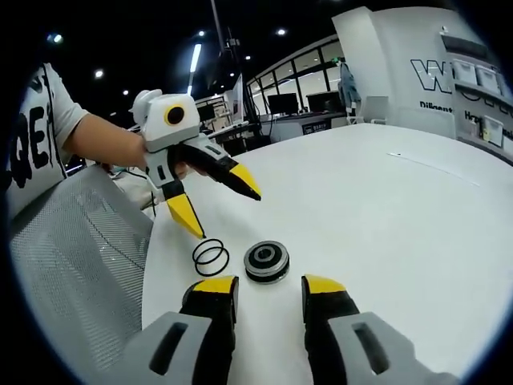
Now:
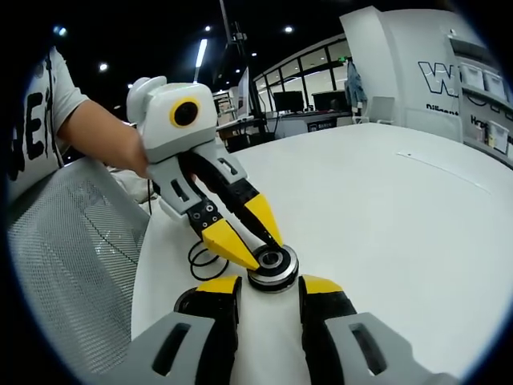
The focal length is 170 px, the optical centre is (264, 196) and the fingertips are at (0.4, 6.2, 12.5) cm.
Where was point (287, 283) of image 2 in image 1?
[280, 274]
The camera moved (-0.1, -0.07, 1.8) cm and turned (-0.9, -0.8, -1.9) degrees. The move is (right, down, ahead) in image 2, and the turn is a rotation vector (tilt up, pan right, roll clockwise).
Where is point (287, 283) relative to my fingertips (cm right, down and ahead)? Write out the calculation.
Same point in image 1: (280, 274)
Lens distortion: too large to triangulate
Depth: about 11.9 cm
Right of the camera: about 1.8 cm
Down from the camera: about 6.7 cm
Offset = (right, down, depth) - fingertips = (1.8, 6.7, 11.9) - (0.4, 6.2, 12.5) = (1.4, 0.5, -0.6) cm
If I closed now, would that point be between the fingertips? yes
